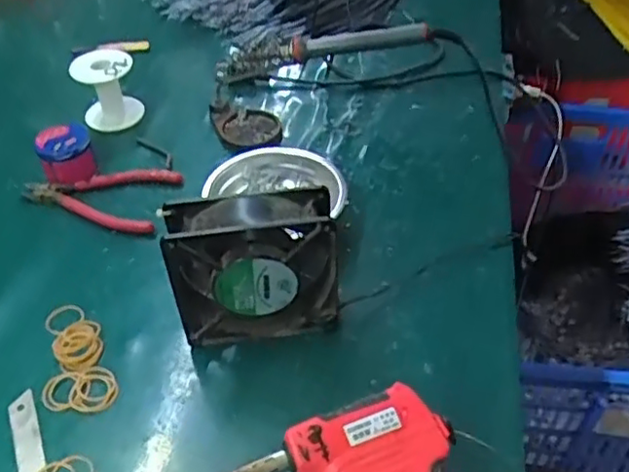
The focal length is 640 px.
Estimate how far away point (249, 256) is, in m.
0.458
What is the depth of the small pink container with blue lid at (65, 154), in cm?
64.9
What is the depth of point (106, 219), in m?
0.621
